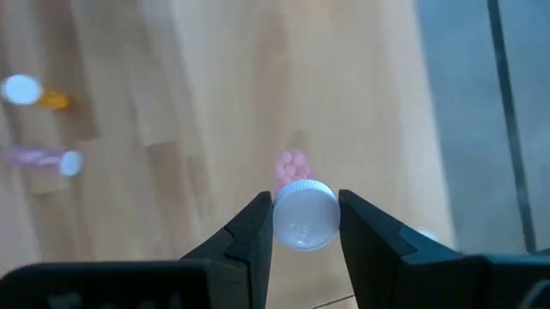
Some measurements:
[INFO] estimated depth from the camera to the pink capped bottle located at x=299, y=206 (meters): 0.101
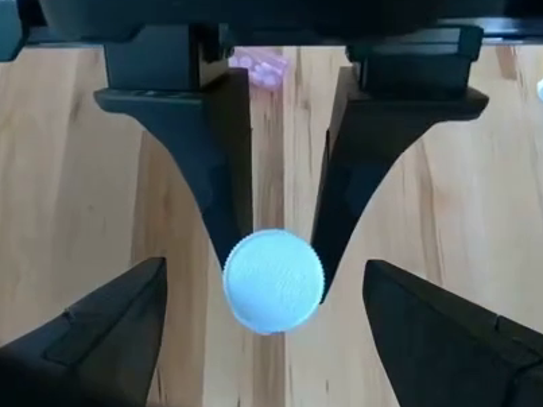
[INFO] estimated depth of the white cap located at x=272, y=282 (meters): 0.108
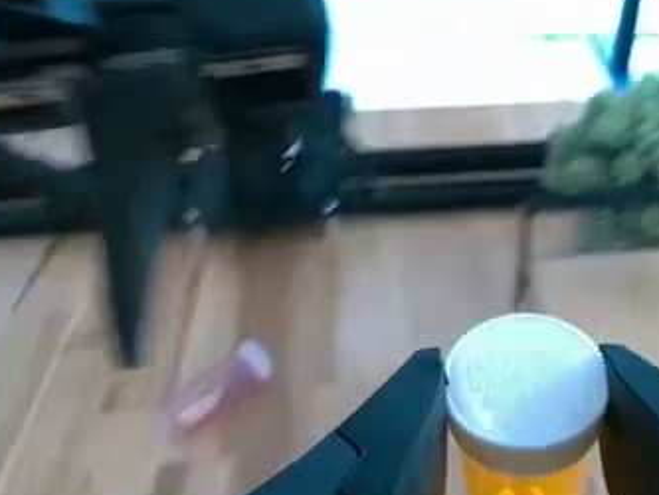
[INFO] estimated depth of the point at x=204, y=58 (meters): 0.185
